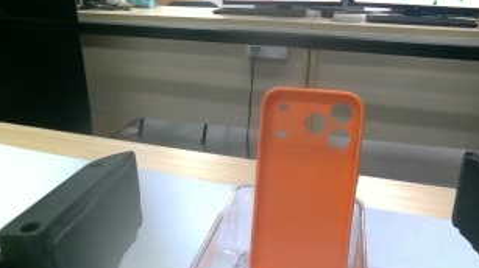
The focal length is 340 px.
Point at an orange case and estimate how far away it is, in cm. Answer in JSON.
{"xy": [309, 144], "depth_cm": 25.5}
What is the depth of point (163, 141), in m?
2.053
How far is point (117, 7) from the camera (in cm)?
170.4
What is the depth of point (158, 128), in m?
2.202
